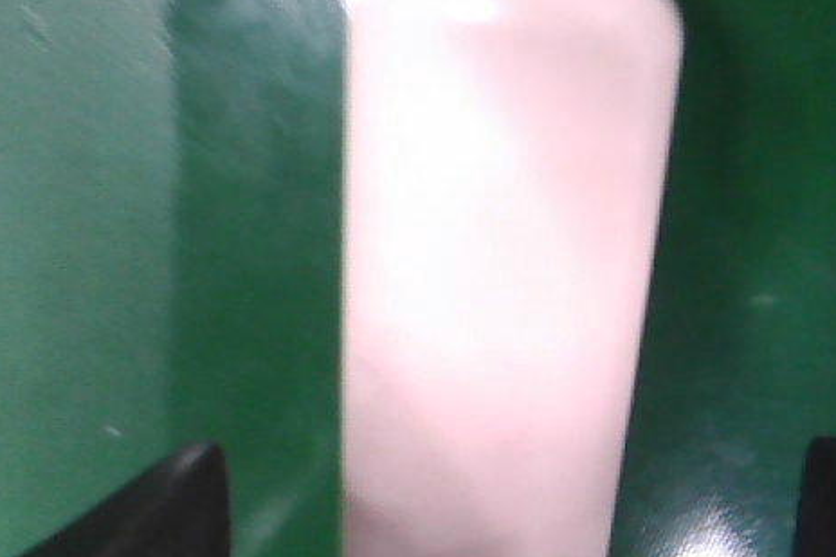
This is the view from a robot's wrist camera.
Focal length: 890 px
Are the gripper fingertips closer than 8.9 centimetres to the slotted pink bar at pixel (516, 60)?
yes
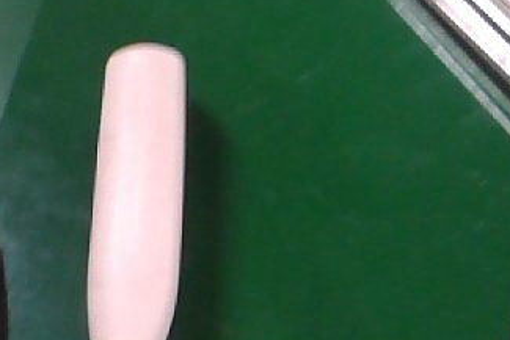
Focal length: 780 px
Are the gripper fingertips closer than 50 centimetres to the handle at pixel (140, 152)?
yes
